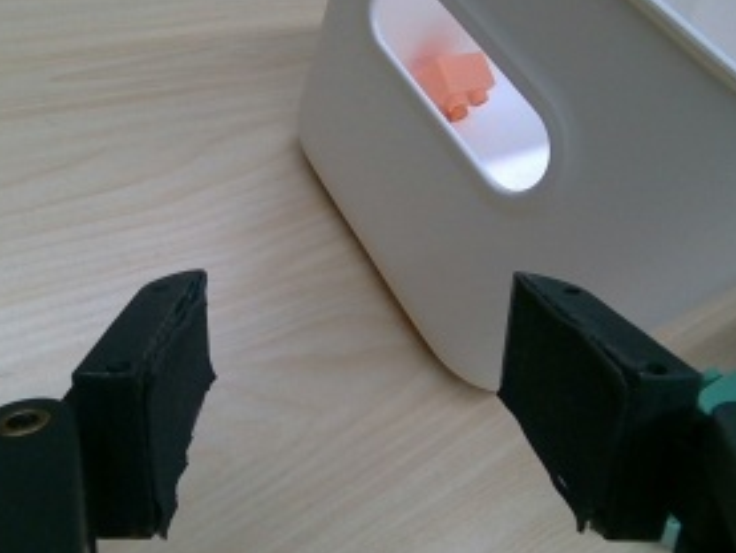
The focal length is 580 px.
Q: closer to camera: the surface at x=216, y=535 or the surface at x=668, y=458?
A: The surface at x=668, y=458.
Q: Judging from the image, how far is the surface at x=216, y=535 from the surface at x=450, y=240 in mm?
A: Approx. 121mm.
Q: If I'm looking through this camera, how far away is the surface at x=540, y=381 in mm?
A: Approx. 96mm.
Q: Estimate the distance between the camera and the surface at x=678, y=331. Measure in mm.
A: Approx. 301mm.
